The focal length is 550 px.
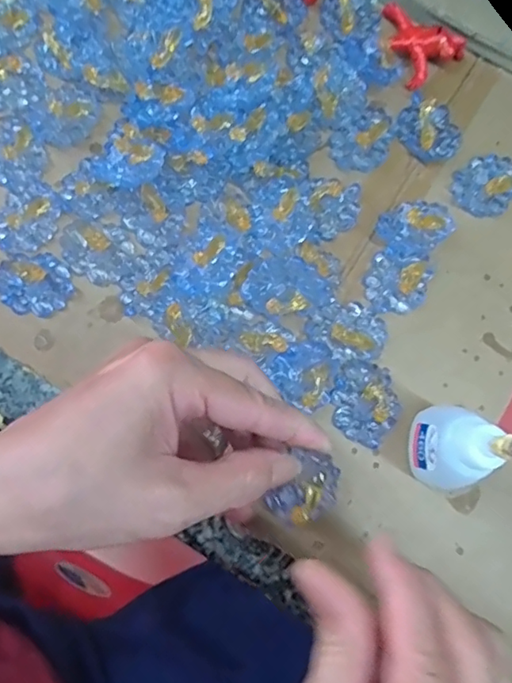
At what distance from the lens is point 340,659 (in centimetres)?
18.2

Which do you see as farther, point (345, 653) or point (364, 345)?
point (364, 345)

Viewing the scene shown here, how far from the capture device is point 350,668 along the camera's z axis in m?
0.180

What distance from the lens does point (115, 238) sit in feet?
0.896

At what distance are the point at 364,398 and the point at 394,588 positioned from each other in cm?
9.5

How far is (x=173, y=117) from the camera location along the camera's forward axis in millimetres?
276

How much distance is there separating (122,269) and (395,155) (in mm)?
154

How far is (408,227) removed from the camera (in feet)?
0.884

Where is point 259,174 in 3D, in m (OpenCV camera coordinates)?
(0.002, -0.083, 0.271)

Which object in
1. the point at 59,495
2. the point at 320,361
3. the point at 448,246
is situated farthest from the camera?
the point at 448,246

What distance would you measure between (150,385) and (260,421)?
4.5 centimetres

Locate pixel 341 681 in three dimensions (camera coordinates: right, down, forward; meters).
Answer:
(0.028, 0.111, 0.180)

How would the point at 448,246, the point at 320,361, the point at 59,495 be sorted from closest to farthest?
the point at 59,495
the point at 320,361
the point at 448,246

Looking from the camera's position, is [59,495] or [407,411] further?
[407,411]

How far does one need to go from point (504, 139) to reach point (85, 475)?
26.8cm

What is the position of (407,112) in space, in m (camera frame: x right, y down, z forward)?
(0.081, -0.121, 0.289)

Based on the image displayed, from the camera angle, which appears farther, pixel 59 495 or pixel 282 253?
pixel 282 253

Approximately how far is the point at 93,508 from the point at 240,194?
0.170 meters

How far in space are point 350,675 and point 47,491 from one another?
11.4cm

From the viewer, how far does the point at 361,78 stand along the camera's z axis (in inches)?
11.01

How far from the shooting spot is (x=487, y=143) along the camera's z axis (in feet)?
0.953

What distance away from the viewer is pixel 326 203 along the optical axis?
0.899 feet

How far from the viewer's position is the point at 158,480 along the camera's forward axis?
18.2cm
